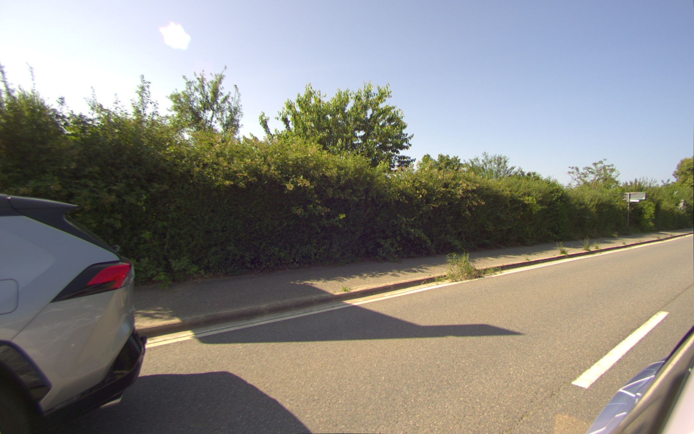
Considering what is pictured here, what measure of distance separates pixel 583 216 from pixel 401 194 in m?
17.8

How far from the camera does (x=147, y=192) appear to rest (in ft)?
23.5

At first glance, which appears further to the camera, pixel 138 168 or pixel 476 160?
pixel 476 160

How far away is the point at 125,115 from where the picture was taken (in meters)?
7.71

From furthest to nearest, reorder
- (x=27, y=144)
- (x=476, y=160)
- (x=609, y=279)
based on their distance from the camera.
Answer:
(x=476, y=160) → (x=609, y=279) → (x=27, y=144)

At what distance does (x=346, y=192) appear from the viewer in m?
10.3

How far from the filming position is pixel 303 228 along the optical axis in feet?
30.3

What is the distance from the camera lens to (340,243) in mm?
10046

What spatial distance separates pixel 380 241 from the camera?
11.1 metres

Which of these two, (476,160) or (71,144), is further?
(476,160)

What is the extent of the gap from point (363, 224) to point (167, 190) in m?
5.31

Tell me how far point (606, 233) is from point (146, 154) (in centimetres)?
2879

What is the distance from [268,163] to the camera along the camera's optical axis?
8.98 metres

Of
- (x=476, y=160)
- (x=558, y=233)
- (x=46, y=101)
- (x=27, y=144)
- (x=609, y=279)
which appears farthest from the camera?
(x=476, y=160)

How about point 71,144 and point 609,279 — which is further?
point 609,279

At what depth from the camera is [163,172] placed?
7.36 metres

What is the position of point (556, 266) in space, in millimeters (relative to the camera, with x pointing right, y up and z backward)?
(6799, -1625, -11416)

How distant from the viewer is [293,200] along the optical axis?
9042mm

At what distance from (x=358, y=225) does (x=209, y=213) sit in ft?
13.8

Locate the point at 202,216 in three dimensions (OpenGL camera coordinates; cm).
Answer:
(-304, -7, -779)

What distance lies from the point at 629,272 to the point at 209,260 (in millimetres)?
10879

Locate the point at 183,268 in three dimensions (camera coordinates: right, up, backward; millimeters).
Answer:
(-3180, -1084, -7195)

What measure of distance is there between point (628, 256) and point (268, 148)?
14.4 meters
